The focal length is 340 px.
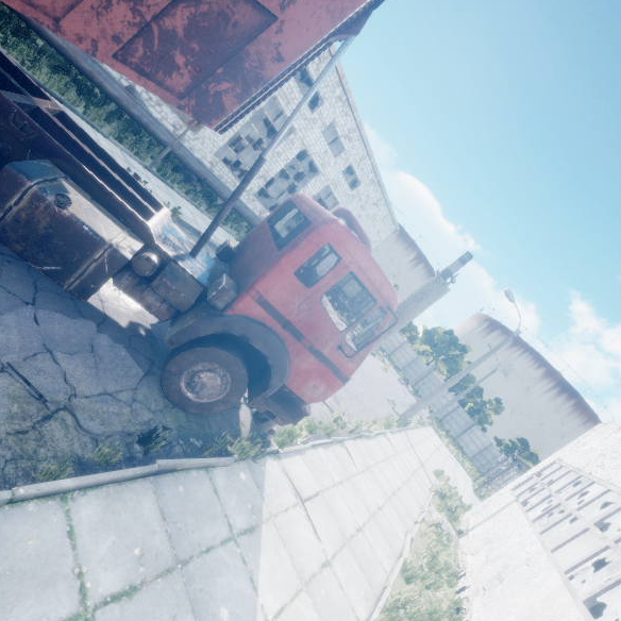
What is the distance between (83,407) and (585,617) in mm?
8370

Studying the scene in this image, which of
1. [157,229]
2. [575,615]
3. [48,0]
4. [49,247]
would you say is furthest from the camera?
[575,615]

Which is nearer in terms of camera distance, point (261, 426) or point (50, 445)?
point (50, 445)

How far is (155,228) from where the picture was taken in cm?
494

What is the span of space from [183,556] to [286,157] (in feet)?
81.0

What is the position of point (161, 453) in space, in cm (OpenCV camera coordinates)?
(-195, 187, 448)

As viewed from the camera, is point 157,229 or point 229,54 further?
point 157,229

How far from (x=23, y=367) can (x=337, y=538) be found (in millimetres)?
5887

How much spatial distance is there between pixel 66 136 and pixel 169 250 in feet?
6.35

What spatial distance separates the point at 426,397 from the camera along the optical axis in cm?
2095

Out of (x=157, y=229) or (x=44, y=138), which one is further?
(x=157, y=229)

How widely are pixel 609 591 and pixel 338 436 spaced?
635 centimetres

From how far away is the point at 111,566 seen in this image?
314 cm

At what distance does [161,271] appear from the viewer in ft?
16.0

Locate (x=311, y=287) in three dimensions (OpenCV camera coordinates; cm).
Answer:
(1, -32, 471)

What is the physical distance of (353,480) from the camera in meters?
9.05

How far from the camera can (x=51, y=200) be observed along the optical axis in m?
3.59

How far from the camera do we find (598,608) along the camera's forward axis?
1399 cm

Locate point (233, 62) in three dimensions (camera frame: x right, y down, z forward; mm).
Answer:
(-767, -2474, 3388)

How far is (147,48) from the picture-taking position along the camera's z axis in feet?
10.6

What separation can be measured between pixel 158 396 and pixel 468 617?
8.78 meters

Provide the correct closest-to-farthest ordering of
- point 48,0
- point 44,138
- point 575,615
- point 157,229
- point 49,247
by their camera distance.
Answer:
point 48,0, point 49,247, point 44,138, point 157,229, point 575,615

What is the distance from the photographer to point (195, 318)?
4.75 metres
